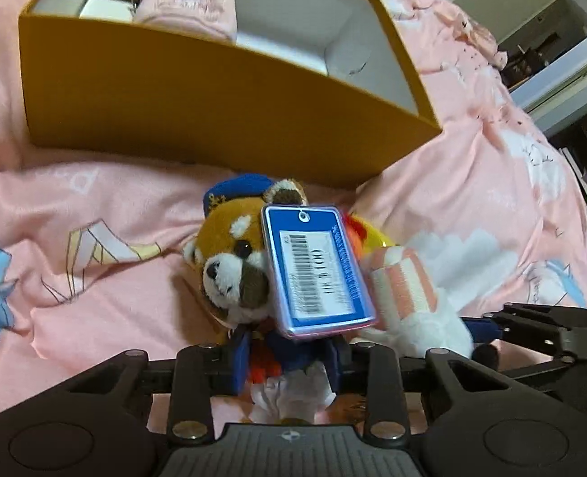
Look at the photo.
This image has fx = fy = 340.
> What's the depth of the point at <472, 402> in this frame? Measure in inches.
2.4 inches.
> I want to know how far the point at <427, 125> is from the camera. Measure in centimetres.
21.8 centimetres.
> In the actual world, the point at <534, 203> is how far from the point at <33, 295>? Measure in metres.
Just about 0.466 metres.
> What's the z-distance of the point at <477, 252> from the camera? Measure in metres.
About 0.256 metres from the camera.
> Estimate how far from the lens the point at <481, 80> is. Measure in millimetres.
709 millimetres or so.
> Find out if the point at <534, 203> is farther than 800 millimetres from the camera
Nope.
